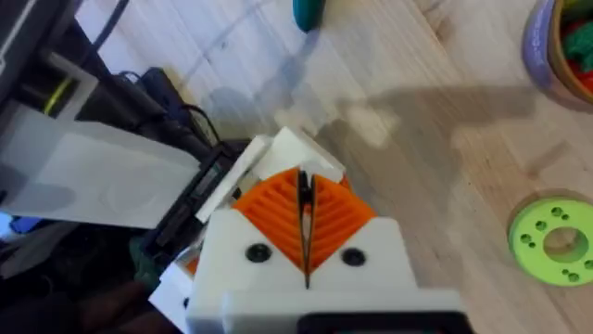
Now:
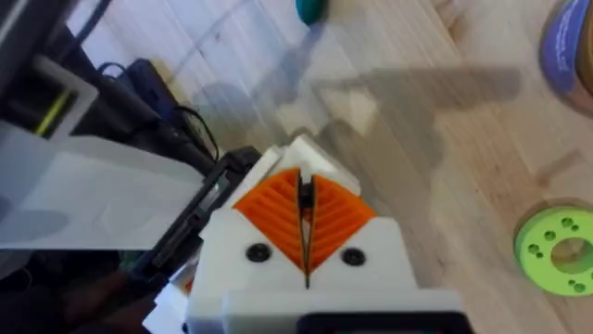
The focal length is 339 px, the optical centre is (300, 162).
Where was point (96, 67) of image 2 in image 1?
[113, 73]
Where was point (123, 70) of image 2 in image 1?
[138, 77]
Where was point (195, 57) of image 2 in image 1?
[203, 65]
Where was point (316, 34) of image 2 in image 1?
[313, 41]
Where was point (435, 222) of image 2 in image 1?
[431, 215]
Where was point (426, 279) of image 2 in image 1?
[425, 276]
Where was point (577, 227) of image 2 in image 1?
[568, 217]
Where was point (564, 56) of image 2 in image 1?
[539, 50]
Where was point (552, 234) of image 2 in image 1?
[543, 223]
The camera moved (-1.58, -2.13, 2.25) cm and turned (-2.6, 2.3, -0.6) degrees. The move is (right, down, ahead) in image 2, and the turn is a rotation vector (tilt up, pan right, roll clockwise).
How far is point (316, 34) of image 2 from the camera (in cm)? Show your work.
In image 1: (313, 41)
Lens distortion: small
Without the rotation = (313, 41) rotated by (2.6, -2.3, 0.6) degrees = (301, 24)
Shift in x = 301 - 316 = -15 px
Pixels from centre = 301 - 300 = 1 px
Depth = (focal length * move right - pixels from centre * move ahead) / shift = (339 * (-1.58) - 1 * 2.25) / (-15) = (-535.62 - 2.25) / (-15) = -537.87 / (-15) = 35.9 cm
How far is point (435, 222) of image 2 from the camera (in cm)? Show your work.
In image 1: (431, 215)
Lens distortion: small
Without the rotation = (431, 215) rotated by (2.6, -2.3, 0.6) degrees = (414, 200)
Shift in y = 200 - 222 = -22 px
Pixels from centre = 200 - 162 = 38 px
Depth = (focal length * move down - pixels from centre * move ahead) / shift = (339 * (-2.13) - 38 * 2.25) / (-22) = (-722.07 - 85.5) / (-22) = -807.57 / (-22) = 36.7 cm
